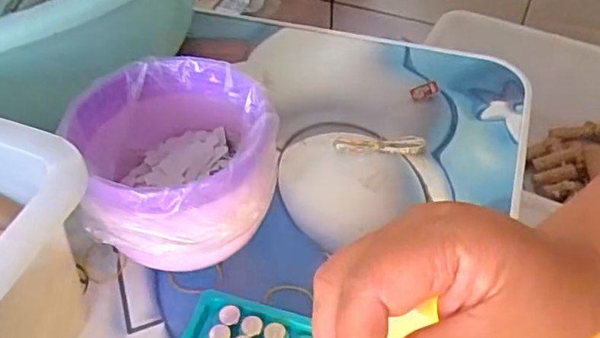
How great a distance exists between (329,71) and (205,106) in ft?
0.463

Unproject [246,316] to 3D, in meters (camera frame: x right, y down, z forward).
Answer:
(-0.029, 0.079, 0.314)

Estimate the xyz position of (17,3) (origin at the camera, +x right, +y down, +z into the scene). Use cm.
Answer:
(-25.0, -14.6, 51.7)

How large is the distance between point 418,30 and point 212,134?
921 millimetres

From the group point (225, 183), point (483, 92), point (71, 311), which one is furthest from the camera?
point (483, 92)

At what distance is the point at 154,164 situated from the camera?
366 mm

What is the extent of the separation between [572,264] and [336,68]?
0.293m

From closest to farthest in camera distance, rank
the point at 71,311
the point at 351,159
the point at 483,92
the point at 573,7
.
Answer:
1. the point at 71,311
2. the point at 351,159
3. the point at 483,92
4. the point at 573,7

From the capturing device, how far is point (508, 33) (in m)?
0.757

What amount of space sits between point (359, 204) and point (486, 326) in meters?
0.185

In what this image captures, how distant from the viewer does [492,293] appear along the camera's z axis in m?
0.203

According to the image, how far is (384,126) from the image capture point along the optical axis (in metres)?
0.432

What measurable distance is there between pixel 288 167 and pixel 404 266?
21.6 cm

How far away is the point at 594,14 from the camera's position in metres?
1.029

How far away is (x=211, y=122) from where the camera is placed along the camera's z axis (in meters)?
0.377

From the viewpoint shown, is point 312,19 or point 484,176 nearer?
point 484,176

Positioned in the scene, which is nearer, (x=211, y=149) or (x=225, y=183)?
(x=225, y=183)

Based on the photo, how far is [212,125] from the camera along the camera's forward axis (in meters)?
0.379

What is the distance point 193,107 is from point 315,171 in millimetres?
95

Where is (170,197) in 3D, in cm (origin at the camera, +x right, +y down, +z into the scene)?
(-6.1, 1.4, 27.9)

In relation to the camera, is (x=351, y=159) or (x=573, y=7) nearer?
(x=351, y=159)

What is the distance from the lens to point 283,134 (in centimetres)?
42.6

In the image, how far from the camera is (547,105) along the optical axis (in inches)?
29.65
